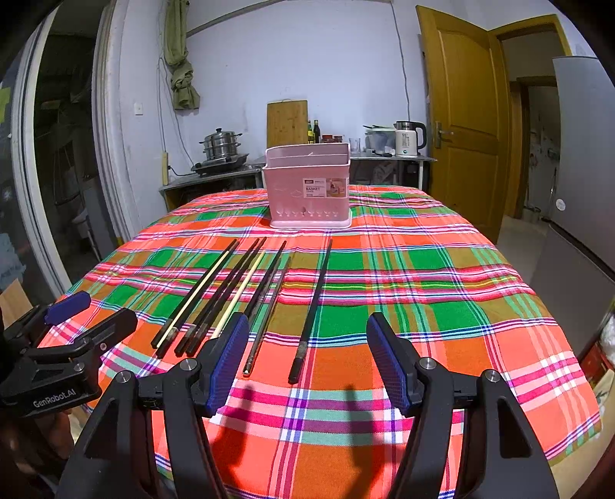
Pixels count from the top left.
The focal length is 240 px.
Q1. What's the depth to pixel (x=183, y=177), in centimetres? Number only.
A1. 152.0

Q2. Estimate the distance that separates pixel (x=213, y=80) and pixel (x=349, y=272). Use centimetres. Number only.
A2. 199.6

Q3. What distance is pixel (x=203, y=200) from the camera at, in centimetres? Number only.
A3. 71.4

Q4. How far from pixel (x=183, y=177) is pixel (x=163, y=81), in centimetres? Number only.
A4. 80.7

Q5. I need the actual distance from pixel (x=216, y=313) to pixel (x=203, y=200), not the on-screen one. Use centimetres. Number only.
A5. 59.7

